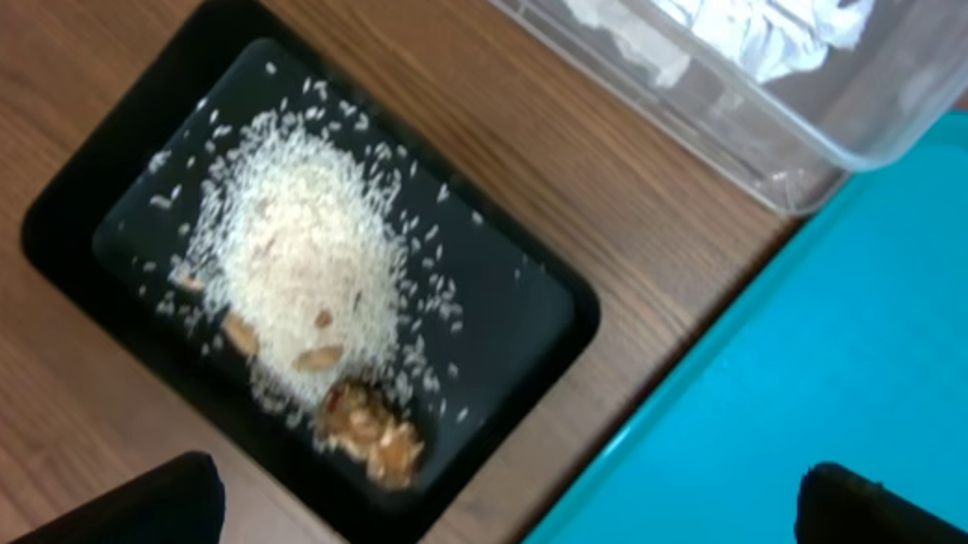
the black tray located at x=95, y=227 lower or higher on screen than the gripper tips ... higher
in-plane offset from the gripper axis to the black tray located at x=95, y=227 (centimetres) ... 24.6 to the left and 5.9 down
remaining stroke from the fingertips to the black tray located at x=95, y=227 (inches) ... 10.1
